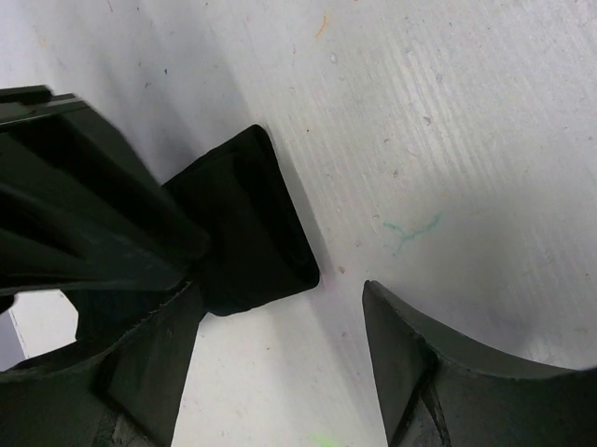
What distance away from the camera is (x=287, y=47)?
168 millimetres

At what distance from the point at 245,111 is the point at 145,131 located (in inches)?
3.57

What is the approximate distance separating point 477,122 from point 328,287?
0.097 metres

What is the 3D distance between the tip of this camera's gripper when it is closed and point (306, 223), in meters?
0.042

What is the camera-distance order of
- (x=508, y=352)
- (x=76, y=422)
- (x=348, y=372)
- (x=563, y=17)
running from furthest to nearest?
(x=348, y=372) > (x=508, y=352) > (x=563, y=17) > (x=76, y=422)

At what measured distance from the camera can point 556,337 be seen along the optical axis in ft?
0.416

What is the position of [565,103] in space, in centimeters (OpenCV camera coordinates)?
(8.3, -3.9, 11.4)

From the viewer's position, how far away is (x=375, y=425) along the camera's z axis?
0.581 feet

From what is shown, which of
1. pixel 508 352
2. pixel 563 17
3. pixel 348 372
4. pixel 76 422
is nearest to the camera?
pixel 76 422

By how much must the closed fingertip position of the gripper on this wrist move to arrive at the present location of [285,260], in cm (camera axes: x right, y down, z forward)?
(-0.1, -0.9, 2.2)

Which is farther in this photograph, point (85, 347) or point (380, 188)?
point (380, 188)

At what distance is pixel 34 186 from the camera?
12.1 cm

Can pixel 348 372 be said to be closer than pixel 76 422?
No

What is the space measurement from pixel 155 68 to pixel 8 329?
448mm

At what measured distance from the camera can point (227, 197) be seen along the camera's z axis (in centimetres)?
17.6

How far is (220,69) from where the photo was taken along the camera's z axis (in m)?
0.193

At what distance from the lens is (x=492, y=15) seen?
12.1cm

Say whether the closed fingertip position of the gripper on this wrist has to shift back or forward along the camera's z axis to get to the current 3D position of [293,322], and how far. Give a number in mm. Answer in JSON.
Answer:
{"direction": "forward", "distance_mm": 47}

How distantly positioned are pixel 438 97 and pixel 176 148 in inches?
6.20

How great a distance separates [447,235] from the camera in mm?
142

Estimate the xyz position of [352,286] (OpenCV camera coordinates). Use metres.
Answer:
(0.022, 0.028, 0.171)

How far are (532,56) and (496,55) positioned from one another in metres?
0.011

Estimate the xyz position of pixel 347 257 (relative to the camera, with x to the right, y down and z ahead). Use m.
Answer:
(0.020, 0.014, 0.170)

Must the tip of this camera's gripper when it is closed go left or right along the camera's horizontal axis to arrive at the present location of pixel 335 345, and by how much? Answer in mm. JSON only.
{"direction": "right", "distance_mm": 24}

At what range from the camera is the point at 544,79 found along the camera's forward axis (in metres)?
0.116

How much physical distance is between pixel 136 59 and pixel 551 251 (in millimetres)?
250

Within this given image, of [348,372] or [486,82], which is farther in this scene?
[348,372]
